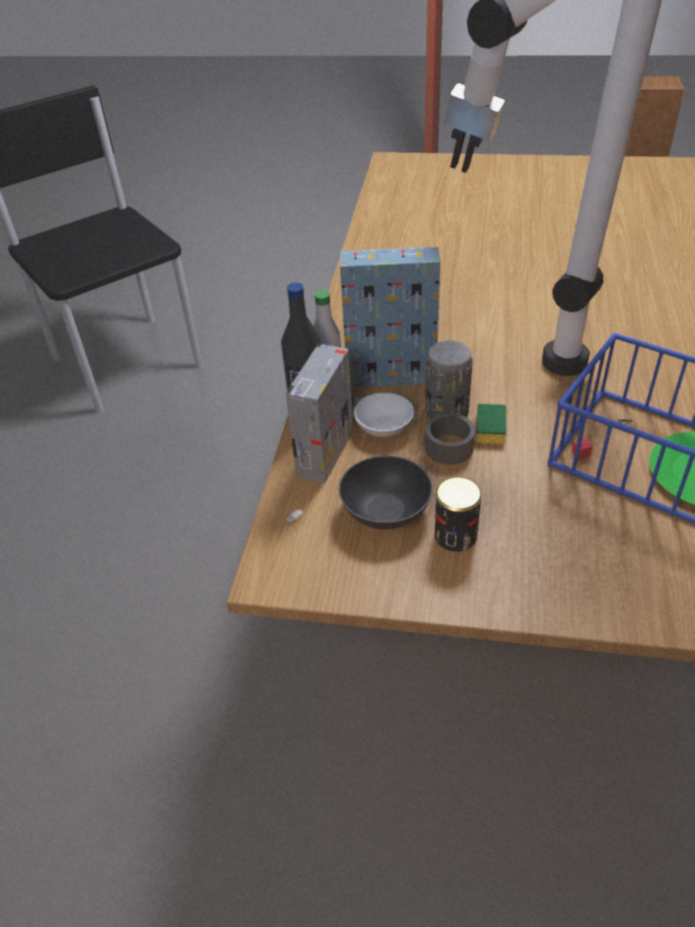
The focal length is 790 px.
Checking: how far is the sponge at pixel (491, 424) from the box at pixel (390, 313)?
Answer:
Roughly 29 cm.
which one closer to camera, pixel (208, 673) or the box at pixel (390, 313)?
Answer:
The box at pixel (390, 313).
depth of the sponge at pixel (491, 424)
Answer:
Roughly 152 cm.
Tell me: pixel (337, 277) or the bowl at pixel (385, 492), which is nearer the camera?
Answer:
The bowl at pixel (385, 492).
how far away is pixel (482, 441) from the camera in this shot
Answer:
Roughly 152 cm.
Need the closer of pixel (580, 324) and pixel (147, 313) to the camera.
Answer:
Pixel (580, 324).
